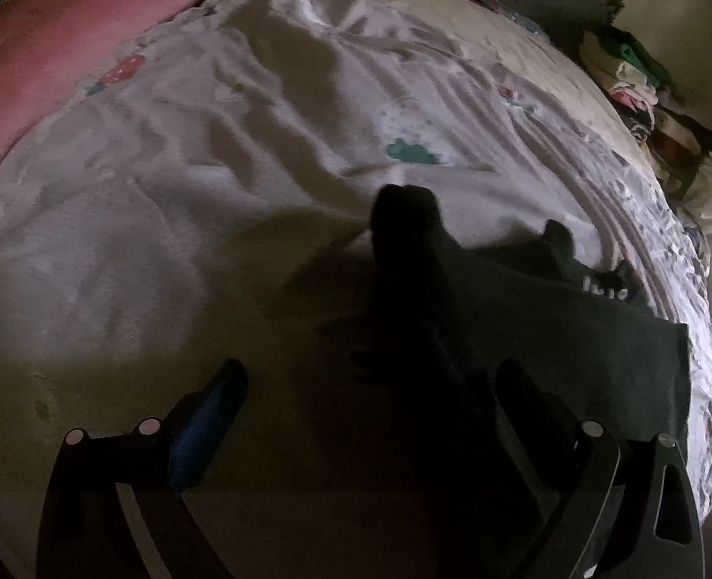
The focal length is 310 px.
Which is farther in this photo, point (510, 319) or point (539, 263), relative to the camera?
point (539, 263)

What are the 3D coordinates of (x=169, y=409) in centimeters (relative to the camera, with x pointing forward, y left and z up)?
(10.0, 7.5, -4.8)

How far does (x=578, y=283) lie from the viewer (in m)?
0.176

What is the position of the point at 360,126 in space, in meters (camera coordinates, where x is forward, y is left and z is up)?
(0.173, -0.002, 0.102)

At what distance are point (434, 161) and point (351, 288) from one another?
10.6 cm

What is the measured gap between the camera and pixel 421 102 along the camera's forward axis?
20.3 cm

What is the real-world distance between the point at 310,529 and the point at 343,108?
9.02 inches

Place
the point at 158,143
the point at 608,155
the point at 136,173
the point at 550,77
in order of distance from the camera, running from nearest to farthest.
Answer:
1. the point at 136,173
2. the point at 158,143
3. the point at 608,155
4. the point at 550,77

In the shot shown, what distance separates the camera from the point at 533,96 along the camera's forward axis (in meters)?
0.342

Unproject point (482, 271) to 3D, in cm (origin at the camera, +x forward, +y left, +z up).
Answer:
(14.7, -6.4, 0.9)

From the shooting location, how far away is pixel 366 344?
0.128 meters

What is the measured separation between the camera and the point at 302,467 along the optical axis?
4.18 inches

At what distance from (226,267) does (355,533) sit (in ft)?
0.408

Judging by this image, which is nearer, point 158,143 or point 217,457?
point 217,457

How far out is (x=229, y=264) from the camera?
0.123 m

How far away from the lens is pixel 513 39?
2.036ft

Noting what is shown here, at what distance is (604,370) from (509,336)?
0.101 m

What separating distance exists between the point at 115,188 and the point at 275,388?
5.14 inches

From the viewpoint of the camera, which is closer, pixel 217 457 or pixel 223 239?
pixel 217 457

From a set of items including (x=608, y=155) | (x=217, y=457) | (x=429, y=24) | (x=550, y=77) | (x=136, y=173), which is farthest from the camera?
(x=550, y=77)

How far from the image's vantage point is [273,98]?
0.600ft

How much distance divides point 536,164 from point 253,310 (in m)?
0.288

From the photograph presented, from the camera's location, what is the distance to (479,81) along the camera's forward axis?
0.262 m
